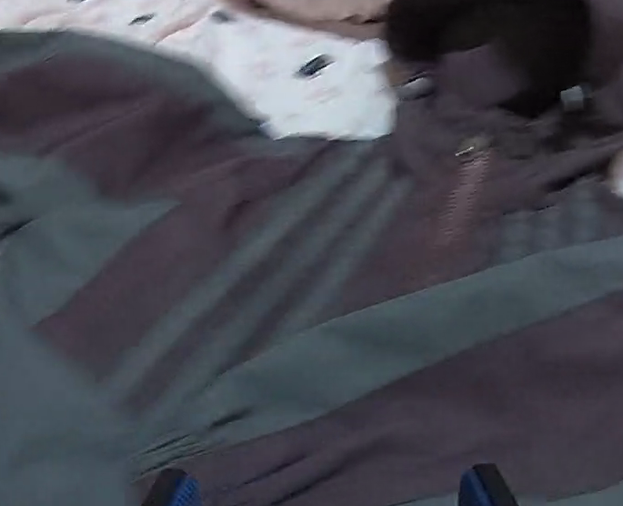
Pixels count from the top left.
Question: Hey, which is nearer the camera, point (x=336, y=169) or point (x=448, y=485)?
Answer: Point (x=448, y=485).

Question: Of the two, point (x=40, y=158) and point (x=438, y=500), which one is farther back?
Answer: Point (x=40, y=158).

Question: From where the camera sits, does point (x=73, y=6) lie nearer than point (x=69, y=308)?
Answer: No.

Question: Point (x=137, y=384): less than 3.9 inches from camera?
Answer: No.

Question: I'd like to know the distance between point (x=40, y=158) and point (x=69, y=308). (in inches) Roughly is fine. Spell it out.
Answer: Four inches.

